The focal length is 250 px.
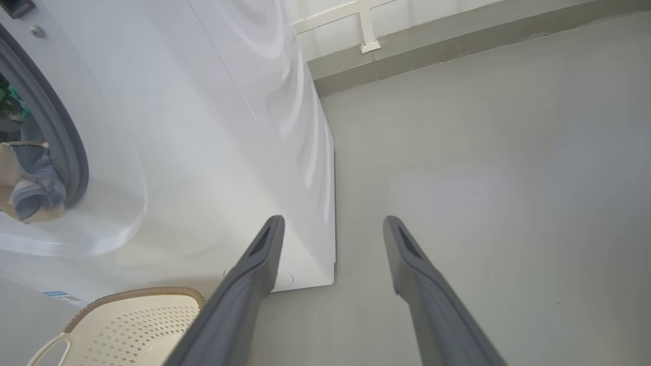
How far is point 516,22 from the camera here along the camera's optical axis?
27.20 inches

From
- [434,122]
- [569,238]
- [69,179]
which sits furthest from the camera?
[434,122]

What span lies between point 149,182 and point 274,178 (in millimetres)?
113

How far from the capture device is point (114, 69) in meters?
0.153

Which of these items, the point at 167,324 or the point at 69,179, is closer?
the point at 69,179

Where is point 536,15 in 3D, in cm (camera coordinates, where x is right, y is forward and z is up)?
(61.0, 67.5, 48.4)

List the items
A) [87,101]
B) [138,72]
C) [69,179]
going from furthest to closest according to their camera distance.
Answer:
[69,179], [87,101], [138,72]

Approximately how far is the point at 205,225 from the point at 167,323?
0.262m

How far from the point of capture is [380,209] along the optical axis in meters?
0.479

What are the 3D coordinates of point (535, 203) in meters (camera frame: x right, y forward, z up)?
(0.336, 0.385, -0.033)

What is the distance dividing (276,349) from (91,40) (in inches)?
16.25

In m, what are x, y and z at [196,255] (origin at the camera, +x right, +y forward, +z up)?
(-0.166, 0.316, -0.094)

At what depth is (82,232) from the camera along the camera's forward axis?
315 millimetres

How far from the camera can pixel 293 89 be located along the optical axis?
37.5 centimetres

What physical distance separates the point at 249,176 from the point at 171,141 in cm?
6.6

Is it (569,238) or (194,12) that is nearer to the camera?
(194,12)

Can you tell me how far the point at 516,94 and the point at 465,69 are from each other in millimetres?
187

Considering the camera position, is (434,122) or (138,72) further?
(434,122)

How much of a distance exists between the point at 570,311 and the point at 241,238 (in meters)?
0.402

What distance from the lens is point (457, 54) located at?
0.759 metres

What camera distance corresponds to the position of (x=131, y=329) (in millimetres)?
406

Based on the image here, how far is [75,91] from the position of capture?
0.182m

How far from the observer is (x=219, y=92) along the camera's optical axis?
0.182 metres
